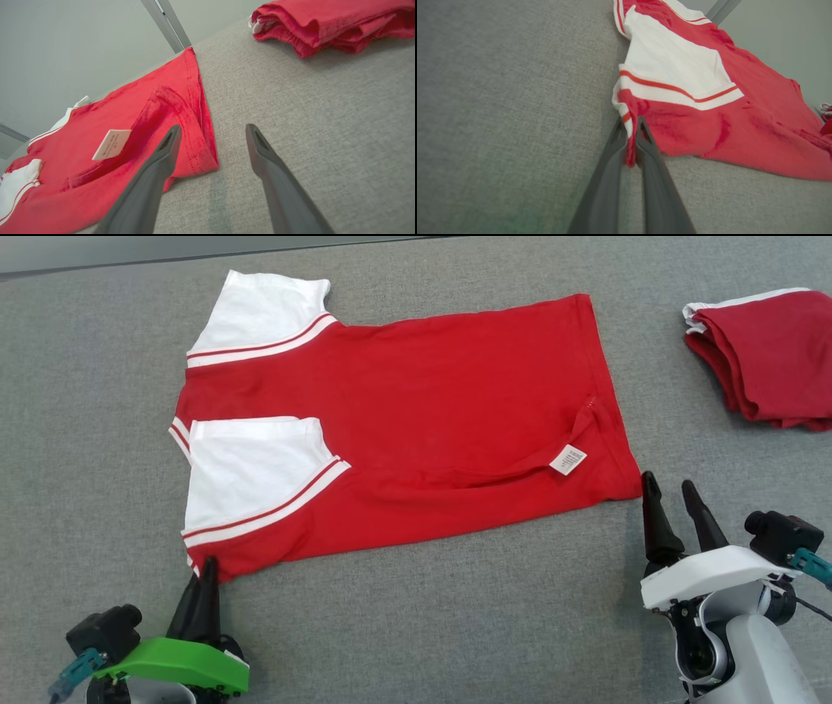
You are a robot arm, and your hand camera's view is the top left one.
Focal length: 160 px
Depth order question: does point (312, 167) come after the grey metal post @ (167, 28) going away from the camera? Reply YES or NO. NO
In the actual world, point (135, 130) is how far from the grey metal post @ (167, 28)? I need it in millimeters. about 525 mm
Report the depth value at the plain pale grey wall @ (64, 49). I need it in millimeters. about 568 mm
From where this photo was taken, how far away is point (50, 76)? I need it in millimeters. about 631 mm
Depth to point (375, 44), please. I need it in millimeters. about 140 mm
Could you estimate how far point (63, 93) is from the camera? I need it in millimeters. about 691 mm
